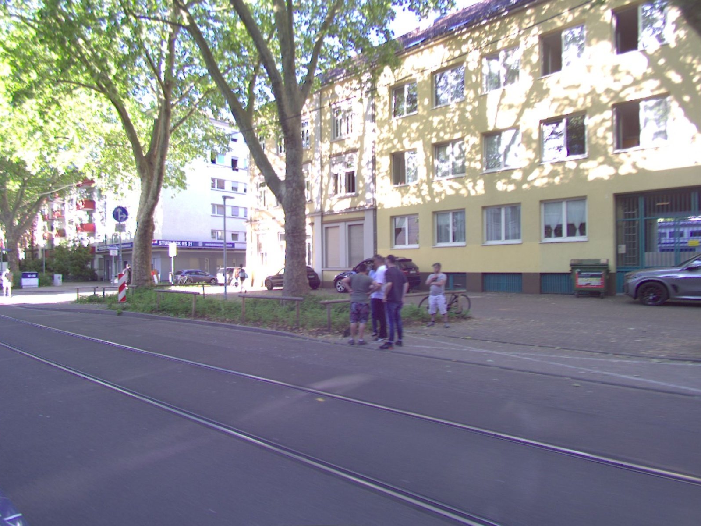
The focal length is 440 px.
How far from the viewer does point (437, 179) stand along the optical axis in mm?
22715

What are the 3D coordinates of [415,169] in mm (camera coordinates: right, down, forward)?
(3484, -4851, 23732)

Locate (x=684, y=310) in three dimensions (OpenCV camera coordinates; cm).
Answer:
(946, 131, 1305)

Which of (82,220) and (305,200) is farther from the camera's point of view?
(82,220)

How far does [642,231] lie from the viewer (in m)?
21.6

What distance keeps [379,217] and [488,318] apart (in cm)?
1321

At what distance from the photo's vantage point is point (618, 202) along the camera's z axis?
59.9 ft

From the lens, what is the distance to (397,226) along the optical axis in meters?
24.3

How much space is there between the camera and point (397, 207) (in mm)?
23964

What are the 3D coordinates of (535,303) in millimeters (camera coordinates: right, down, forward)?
(6500, 1386, 15835)

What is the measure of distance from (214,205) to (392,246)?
28.5m

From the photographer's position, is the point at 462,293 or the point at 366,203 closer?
the point at 462,293

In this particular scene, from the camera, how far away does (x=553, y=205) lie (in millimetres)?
19310

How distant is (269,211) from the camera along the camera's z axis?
102 feet

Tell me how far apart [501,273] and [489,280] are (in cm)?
79

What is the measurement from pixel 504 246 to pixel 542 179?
124 inches

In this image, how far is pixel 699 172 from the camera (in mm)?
15978

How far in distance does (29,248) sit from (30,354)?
8050cm

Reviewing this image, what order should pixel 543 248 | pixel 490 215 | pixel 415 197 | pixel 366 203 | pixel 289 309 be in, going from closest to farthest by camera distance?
pixel 289 309
pixel 543 248
pixel 490 215
pixel 415 197
pixel 366 203

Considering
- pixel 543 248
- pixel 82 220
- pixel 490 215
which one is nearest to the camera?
pixel 543 248

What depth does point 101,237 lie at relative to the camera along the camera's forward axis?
5172 cm

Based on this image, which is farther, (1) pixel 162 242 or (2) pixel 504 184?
(1) pixel 162 242

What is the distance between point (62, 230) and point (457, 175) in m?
63.2
